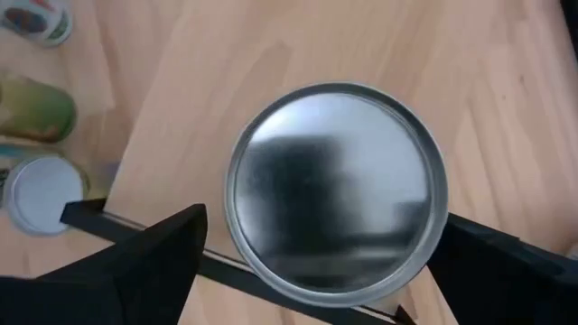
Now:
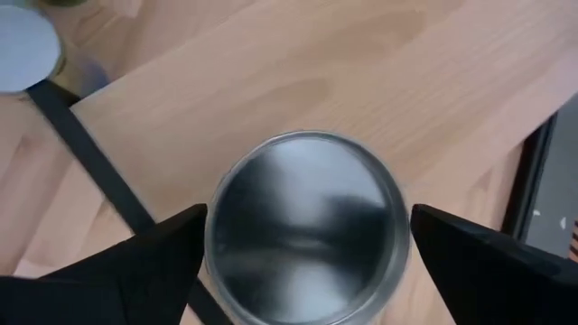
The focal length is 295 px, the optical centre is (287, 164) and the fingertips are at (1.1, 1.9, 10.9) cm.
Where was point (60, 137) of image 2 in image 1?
[106, 239]
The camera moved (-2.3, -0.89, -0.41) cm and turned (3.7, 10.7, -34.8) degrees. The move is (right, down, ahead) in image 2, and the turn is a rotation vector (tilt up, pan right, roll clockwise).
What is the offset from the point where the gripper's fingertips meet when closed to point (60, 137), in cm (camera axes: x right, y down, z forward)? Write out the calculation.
Match in image 1: (106, 239)
Lens distortion: small
With the camera's turn undone = (106, 239) rotated by (-3.7, -10.7, 34.8) degrees = (1, 117)
Shift in x = 1 - 60 = -59 px
Pixels from centre = 1 - 287 = -286 px
Depth = (focal length * move right - pixels from centre * move ahead) / shift = (295 * (-2.3) - (-286) * (-0.41)) / (-59) = (-678.5 - 117.26) / (-59) = -795.76 / (-59) = 13.5 cm
Right of the camera = (x - centre x) * depth / focal length = (60 - 287) * 13.5 / 295 = -10.4 cm
Down from the camera = (y - centre y) * depth / focal length = (137 - 164) * 13.5 / 295 = -1.2 cm
From the fingertips = (right, down, depth) - fingertips = (-10.4, -1.2, 13.5) - (1.1, 1.9, 10.9) = (-11.5, -3.1, 2.6) cm
Would the fingertips close on that exact spot? no
